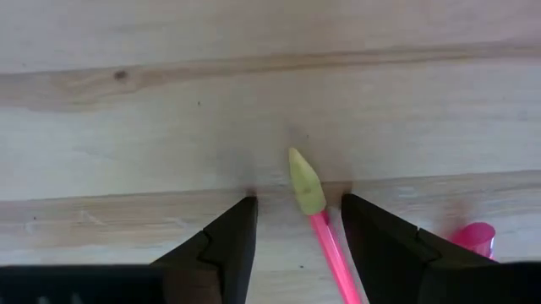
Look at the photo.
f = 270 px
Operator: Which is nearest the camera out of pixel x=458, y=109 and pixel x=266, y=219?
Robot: pixel x=458, y=109
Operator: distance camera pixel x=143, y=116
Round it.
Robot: 9 cm
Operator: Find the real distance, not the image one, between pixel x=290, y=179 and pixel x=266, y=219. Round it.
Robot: 2 cm
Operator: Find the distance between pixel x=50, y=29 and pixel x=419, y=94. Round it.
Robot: 11 cm
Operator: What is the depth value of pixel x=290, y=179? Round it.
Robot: 10 cm
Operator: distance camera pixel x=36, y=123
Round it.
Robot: 9 cm
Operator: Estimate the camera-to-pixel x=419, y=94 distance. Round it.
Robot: 8 cm
